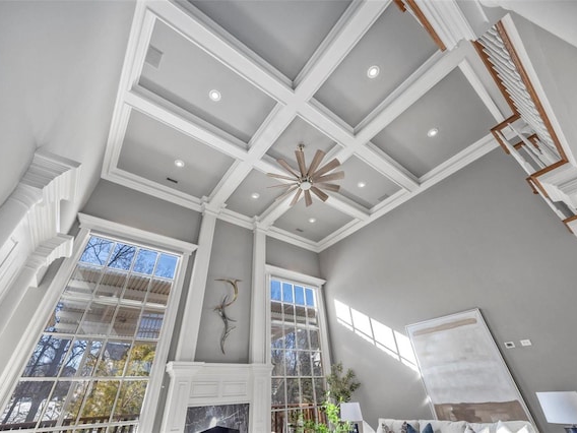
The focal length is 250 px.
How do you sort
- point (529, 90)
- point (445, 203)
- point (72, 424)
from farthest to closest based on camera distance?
1. point (445, 203)
2. point (72, 424)
3. point (529, 90)

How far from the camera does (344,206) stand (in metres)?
5.61

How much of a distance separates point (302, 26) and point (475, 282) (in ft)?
14.6

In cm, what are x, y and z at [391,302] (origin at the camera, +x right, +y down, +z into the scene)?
(203, 169, 502)

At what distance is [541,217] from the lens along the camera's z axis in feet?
12.0

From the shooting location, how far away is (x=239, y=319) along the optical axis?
4.89 metres

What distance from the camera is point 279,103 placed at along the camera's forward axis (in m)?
3.68

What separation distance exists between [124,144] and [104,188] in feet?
2.98

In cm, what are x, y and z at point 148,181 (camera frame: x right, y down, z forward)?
(-269, -67, 488)

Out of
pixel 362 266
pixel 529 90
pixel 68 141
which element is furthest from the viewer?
pixel 362 266

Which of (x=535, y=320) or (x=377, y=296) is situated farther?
(x=377, y=296)

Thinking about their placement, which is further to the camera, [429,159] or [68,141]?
[429,159]

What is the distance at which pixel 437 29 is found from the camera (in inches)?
63.2

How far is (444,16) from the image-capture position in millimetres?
1499

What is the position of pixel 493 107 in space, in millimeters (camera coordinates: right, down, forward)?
(3030, -1617, 3780)

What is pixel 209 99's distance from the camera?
12.1 ft

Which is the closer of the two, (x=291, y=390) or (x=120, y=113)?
(x=120, y=113)

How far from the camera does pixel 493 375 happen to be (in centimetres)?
351

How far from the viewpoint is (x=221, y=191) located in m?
5.13

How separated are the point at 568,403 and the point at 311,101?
4.51 metres

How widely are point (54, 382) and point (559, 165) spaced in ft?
18.4

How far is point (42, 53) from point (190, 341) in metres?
4.01

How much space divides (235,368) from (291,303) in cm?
198
